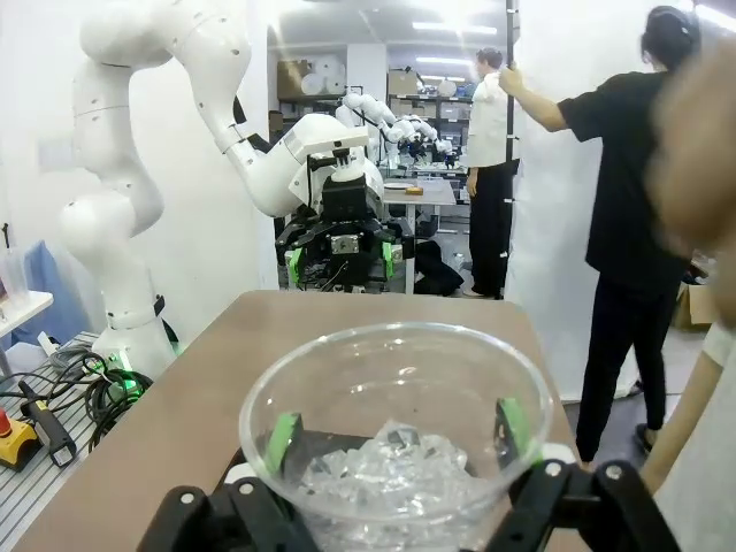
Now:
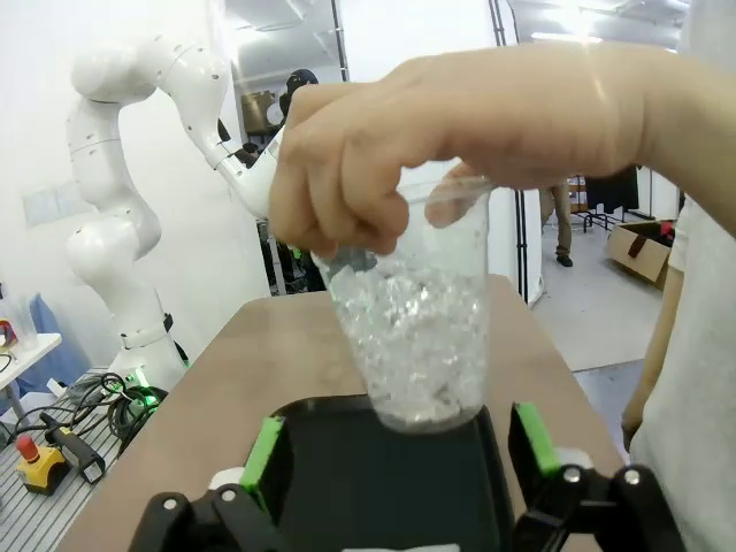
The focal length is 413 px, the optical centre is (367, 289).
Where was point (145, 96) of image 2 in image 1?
[160, 62]
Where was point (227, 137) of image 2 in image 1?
[242, 118]
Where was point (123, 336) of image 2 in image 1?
[110, 315]
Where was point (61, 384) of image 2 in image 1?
[52, 340]
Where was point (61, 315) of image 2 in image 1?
[64, 265]
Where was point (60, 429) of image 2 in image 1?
[36, 403]
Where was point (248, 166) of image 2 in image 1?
[261, 153]
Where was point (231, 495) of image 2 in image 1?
on the gripper
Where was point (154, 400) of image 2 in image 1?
[134, 386]
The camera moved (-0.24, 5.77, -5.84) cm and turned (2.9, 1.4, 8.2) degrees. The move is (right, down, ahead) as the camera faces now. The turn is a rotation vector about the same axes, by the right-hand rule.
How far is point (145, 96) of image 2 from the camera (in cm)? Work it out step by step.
In image 1: (160, 62)
Lens distortion: too large to triangulate
Depth by eye ≈ 61.8 cm
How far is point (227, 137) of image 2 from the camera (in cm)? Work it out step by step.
In image 1: (242, 118)
Lens distortion: too large to triangulate
Depth by eye ≈ 64.8 cm
